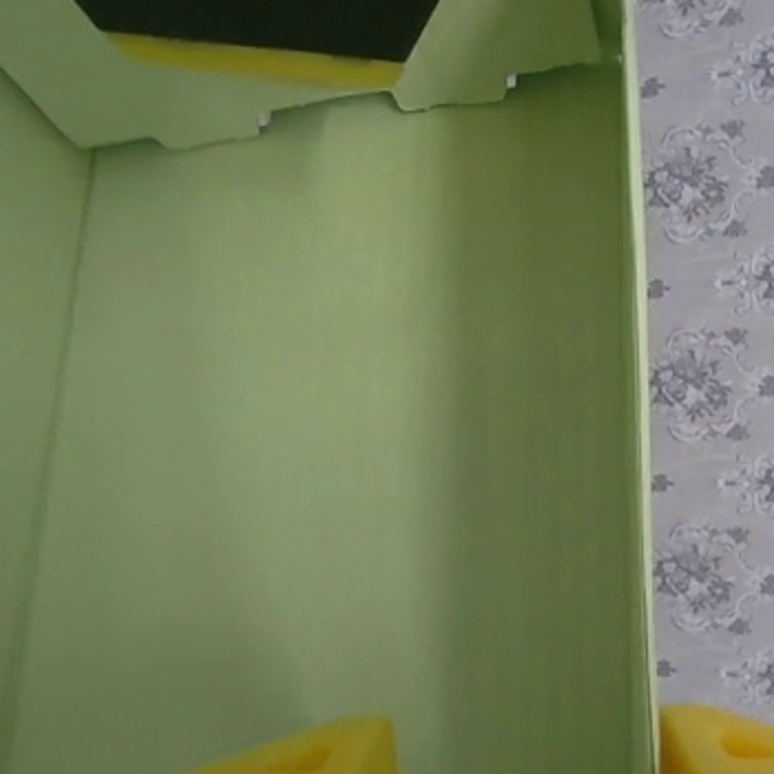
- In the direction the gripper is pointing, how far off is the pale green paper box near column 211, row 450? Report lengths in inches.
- 2.5 inches.
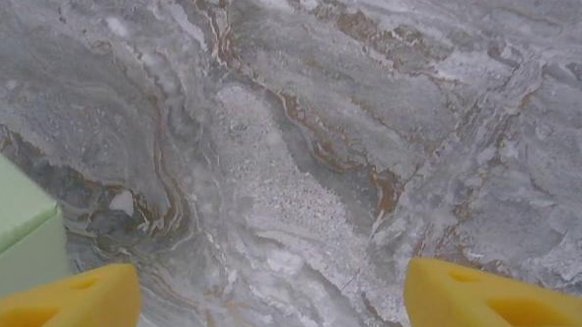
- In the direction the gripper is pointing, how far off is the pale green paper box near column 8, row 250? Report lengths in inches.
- 1.3 inches.
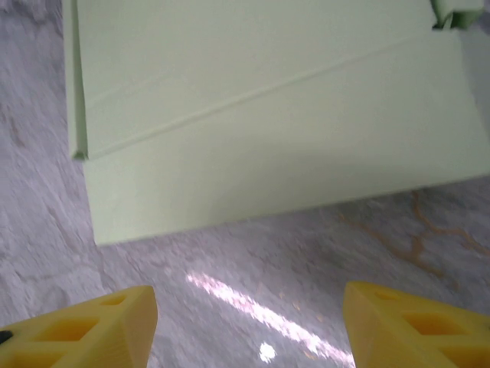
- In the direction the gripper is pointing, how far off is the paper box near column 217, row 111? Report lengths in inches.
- 1.5 inches.
